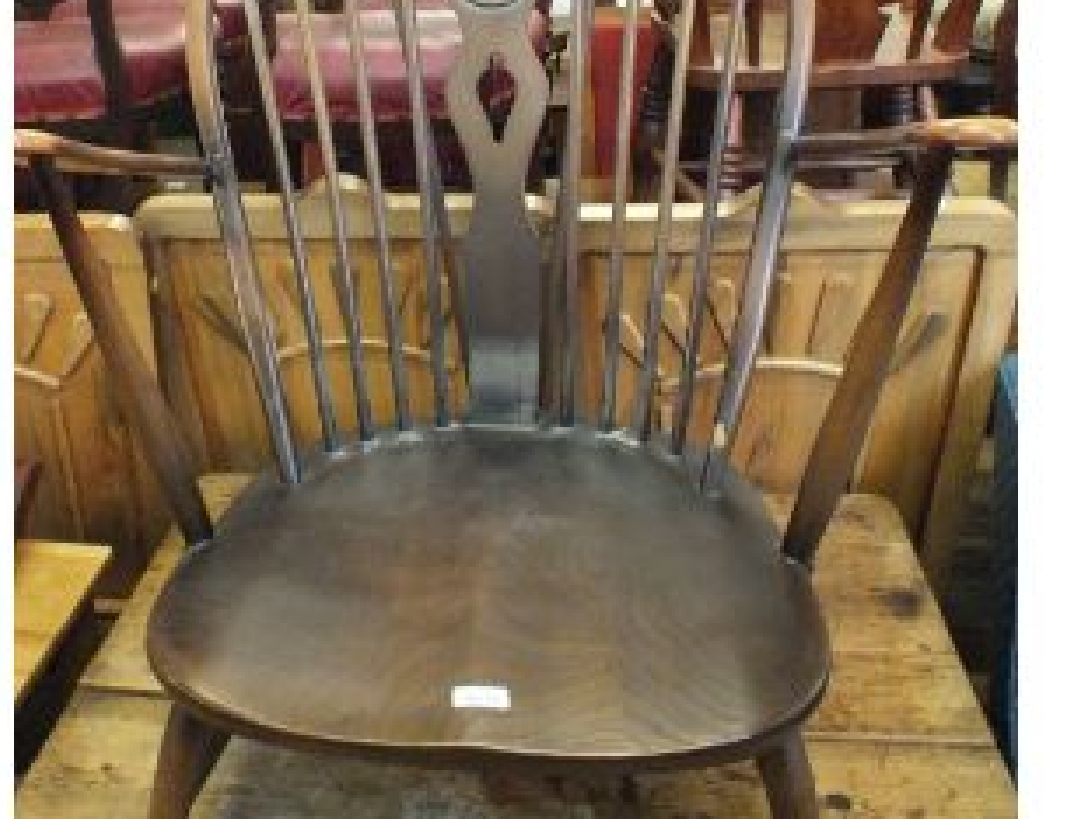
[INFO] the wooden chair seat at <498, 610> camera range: 1.5 m
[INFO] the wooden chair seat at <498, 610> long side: 0.6 m
